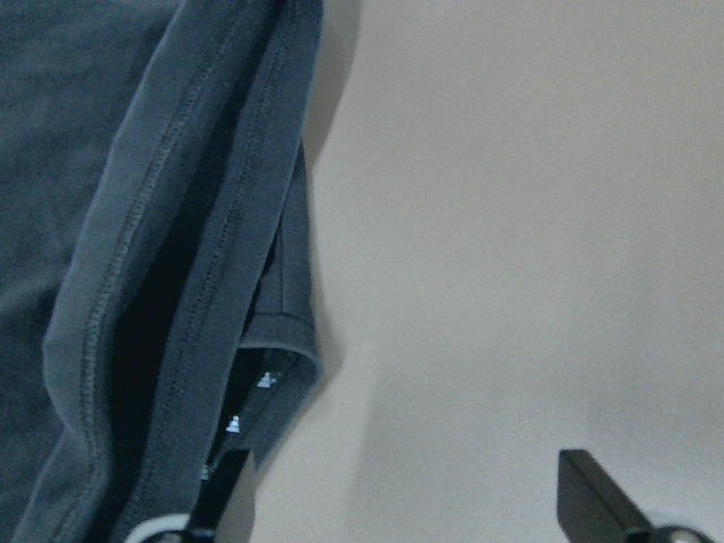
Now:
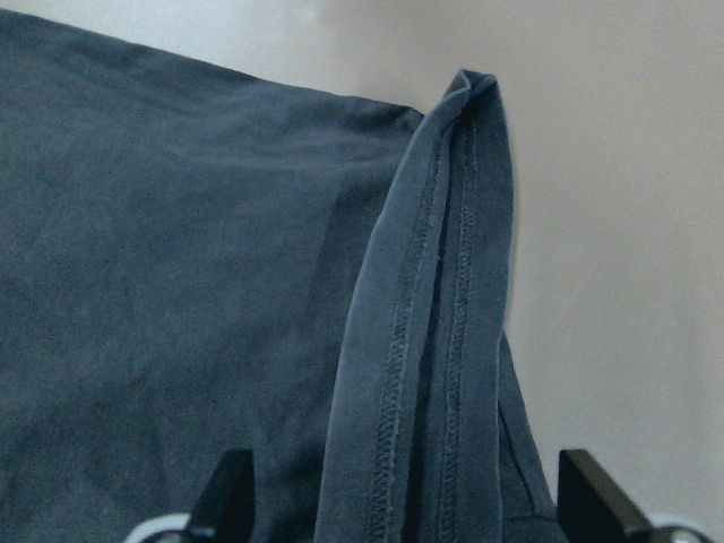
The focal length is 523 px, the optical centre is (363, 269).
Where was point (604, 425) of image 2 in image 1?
[394, 266]
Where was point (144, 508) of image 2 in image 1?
out of view
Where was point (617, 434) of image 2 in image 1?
[404, 274]
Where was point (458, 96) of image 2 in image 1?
out of view
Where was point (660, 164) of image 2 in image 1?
[531, 40]
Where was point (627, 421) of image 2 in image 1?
[418, 264]
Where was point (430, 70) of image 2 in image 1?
out of view
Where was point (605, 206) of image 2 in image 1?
[459, 77]
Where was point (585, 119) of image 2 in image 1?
out of view
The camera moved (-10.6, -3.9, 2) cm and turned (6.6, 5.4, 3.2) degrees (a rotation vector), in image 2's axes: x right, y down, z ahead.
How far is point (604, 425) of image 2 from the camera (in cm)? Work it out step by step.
Same point in image 1: (394, 266)
Lens distortion: small
With the camera's turn undone = (394, 266) rotated by (-6.6, -5.4, -3.2) degrees = (346, 326)
Shift in x = 346 − 604 = -258 px
Pixels from centre = 346 − 363 = -17 px
Depth = (focal length × move right − pixels from centre × move ahead) / shift = (523 × (-10.6) − (-17) × 2) / (-258) = (-5543.8 − (-34)) / (-258) = -5509.8 / (-258) = 21.4 cm
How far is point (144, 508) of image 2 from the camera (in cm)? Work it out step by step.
Same point in image 1: out of view, so can't triangulate
Depth by eye ≈ 17.2 cm
